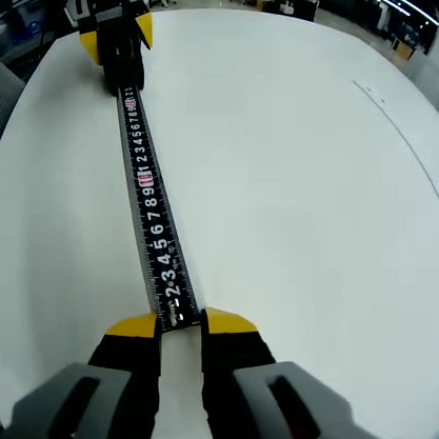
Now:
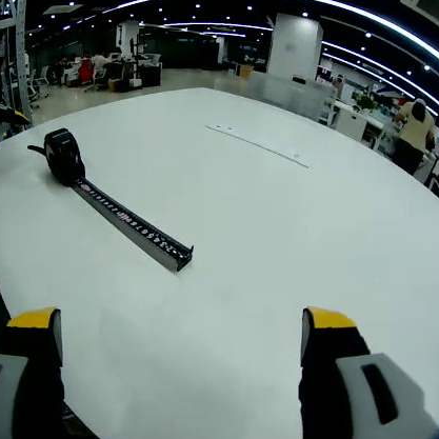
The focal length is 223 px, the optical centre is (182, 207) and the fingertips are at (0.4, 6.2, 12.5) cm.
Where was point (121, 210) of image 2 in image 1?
[151, 164]
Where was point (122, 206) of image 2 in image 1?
[155, 159]
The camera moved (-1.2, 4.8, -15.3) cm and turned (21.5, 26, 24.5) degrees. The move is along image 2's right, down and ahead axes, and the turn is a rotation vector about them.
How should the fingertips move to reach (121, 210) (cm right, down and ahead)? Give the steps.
Match in image 1: (151, 164)
Lens distortion: small
With the camera's turn undone = (151, 164) rotated by (-21.5, -26, -24.5) degrees = (33, 294)
Shift in x = 33 - 121 = -88 px
Pixels from centre = 33 - 182 = -149 px
Depth = (focal length * move right - pixels from centre * move ahead) / shift = (223 * (-1.2) - (-149) * (-15.3)) / (-88) = (-267.6 - 2279.7) / (-88) = -2547.3 / (-88) = 28.9 cm
Right of the camera ≈ -8.1 cm
Down from the camera ≈ 0.3 cm
From the fingertips = (right, down, depth) - fingertips = (-8.1, 0.3, 28.9) - (0.4, 6.2, 12.5) = (-8.5, -5.9, 16.4) cm
Is that point where the fingertips would close? no
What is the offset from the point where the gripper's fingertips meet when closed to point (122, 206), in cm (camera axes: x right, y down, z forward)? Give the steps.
Match in image 1: (155, 159)
Lens distortion: small
With the camera's turn undone = (155, 159) rotated by (-21.5, -26, -24.5) degrees = (37, 285)
Shift in x = 37 - 122 = -85 px
Pixels from centre = 37 - 182 = -145 px
Depth = (focal length * move right - pixels from centre * move ahead) / shift = (223 * (-1.2) - (-145) * (-15.3)) / (-85) = (-267.6 - 2218.5) / (-85) = -2486.1 / (-85) = 29.2 cm
Right of the camera ≈ -8.1 cm
Down from the camera ≈ -0.1 cm
From the fingertips = (right, down, depth) - fingertips = (-8.1, -0.1, 29.2) - (0.4, 6.2, 12.5) = (-8.5, -6.3, 16.7) cm
Is that point where the fingertips would close? no
